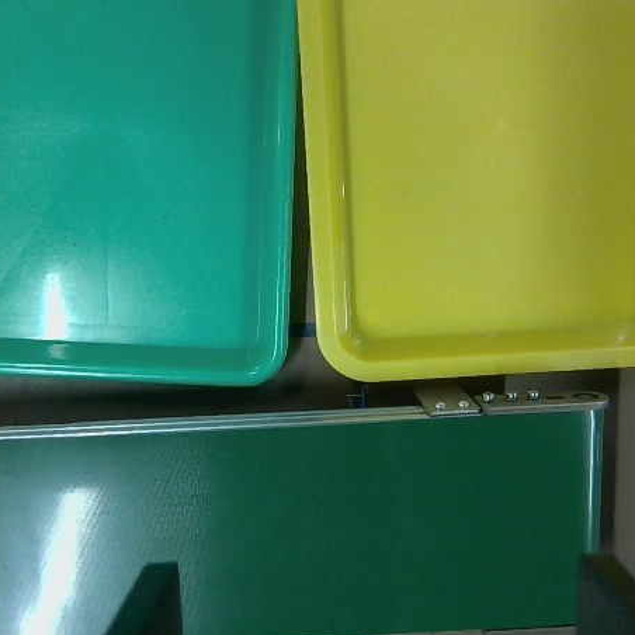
**How much should the hand move up or down, in its own frame, to line up with the green tray at (96, 153)? Measure in millimeters.**
149 millimeters up.

**If I wanted my jaws lined up with the green tray at (96, 153), how far would I slide sideways? Measure in millimeters.**
166 millimeters left.

**What depth would a depth sensor at the camera report for the green tray at (96, 153)? Measure in millimeters.**
436 millimeters.

